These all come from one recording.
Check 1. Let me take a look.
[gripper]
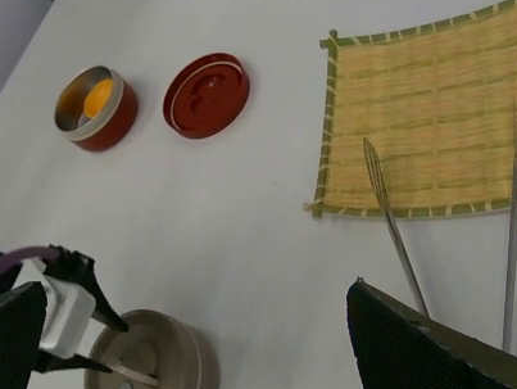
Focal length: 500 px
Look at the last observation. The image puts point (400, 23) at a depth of 0.558 metres.
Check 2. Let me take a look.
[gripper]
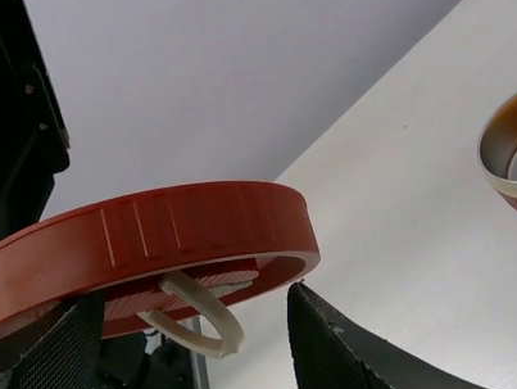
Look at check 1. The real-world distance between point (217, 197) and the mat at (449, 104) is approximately 0.249 metres.
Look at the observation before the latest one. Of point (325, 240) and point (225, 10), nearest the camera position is point (325, 240).
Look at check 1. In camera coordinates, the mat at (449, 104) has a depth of 0.486 metres.
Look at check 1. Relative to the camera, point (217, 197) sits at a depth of 0.564 metres.
